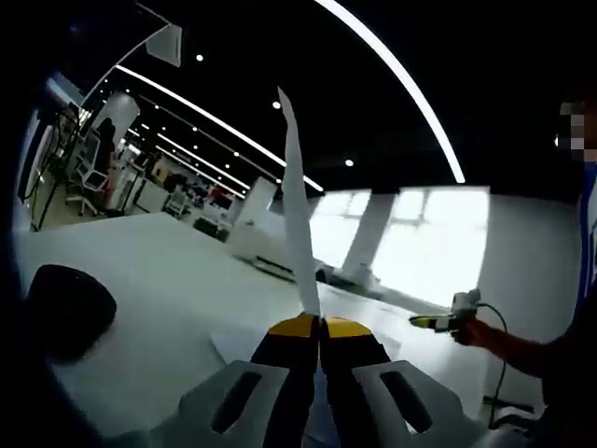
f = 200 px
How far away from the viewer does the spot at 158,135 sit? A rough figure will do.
~4.20 m
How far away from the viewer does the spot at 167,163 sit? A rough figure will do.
~4.44 m
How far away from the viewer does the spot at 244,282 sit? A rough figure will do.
~0.46 m
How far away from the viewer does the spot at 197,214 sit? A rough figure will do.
~3.75 m
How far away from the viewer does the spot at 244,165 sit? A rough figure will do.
~5.87 m
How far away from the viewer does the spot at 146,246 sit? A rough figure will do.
~0.28 m
